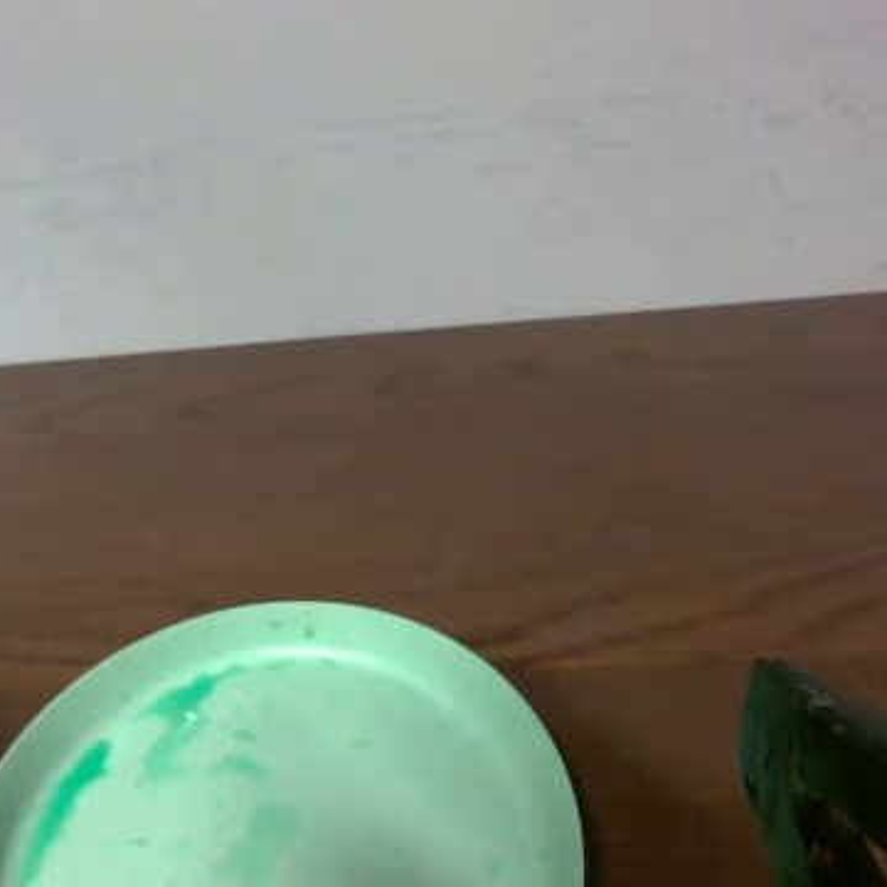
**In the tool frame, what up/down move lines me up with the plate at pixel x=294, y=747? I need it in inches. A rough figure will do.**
6 in down

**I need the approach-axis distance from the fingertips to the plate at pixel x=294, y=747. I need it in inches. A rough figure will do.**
About 6 in

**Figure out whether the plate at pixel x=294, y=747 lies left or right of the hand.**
Left

